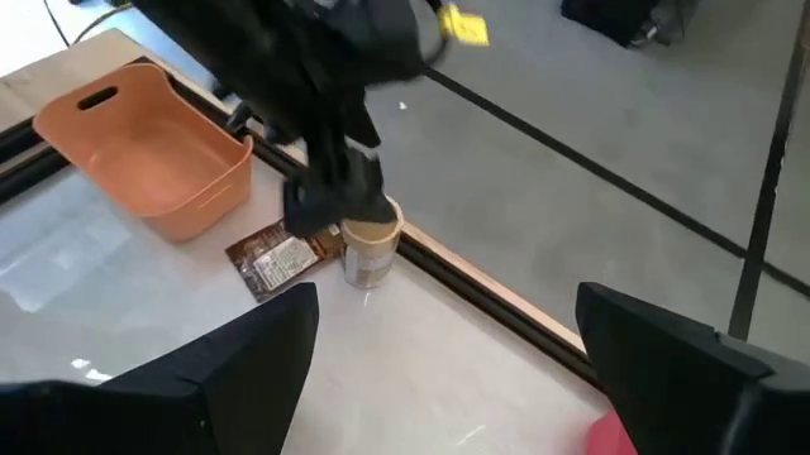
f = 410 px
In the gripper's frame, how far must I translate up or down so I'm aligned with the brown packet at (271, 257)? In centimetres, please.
13.8 down
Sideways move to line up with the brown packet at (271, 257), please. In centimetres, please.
17.0 left
